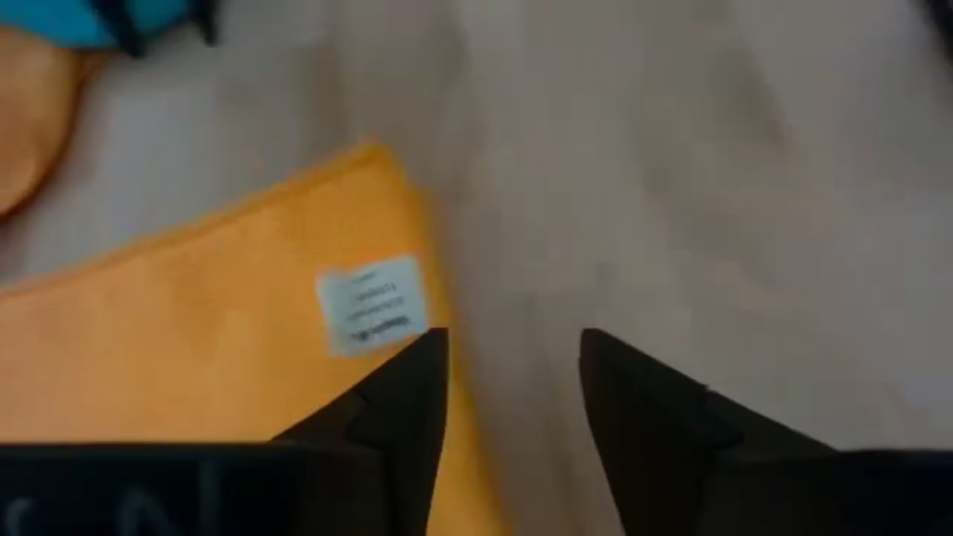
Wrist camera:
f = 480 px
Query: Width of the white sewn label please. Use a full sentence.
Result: A gripper closing on the white sewn label needs an opening of about 1.2 in.
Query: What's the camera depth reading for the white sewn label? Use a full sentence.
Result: The distance from the camera to the white sewn label is 5.4 in.
